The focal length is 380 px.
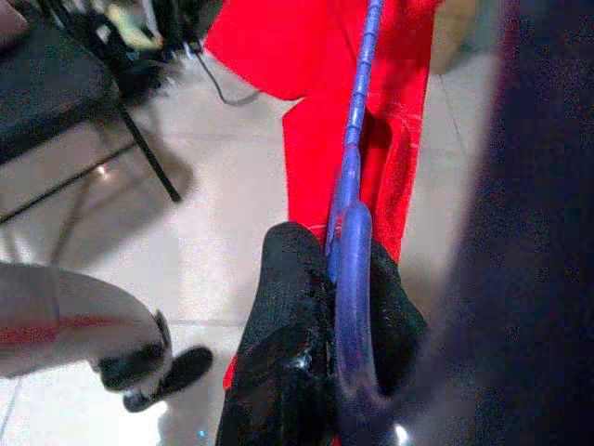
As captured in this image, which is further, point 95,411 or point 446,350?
point 95,411

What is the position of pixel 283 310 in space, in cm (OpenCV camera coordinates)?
(-0.2, 1.6, 6.2)

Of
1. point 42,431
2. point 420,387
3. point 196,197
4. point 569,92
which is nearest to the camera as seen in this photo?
point 420,387

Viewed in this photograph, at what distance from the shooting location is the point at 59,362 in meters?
0.352

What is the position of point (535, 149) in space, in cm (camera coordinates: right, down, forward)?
(6.5, -1.8, 10.0)

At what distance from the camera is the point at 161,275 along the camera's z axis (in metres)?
0.861

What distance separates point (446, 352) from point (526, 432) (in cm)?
2.0

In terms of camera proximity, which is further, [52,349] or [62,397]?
[62,397]

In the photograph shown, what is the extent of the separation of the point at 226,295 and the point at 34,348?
53.8 centimetres

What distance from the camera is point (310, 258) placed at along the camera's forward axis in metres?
0.073

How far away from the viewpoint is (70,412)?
0.720 meters

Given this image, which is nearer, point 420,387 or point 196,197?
point 420,387

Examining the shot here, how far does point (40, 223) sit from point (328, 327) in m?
1.064

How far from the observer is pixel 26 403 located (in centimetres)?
72.7

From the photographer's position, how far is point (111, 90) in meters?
0.742

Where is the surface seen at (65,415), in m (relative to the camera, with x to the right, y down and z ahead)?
(-0.450, 0.389, 0.718)

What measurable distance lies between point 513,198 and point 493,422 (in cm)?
5.5

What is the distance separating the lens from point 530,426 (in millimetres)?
75

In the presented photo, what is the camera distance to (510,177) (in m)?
0.101

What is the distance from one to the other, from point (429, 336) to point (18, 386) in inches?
37.01

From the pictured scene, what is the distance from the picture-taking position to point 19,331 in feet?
0.983

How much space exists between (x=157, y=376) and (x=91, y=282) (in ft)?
0.655

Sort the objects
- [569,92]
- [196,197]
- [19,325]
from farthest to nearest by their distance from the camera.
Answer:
[196,197] > [19,325] > [569,92]
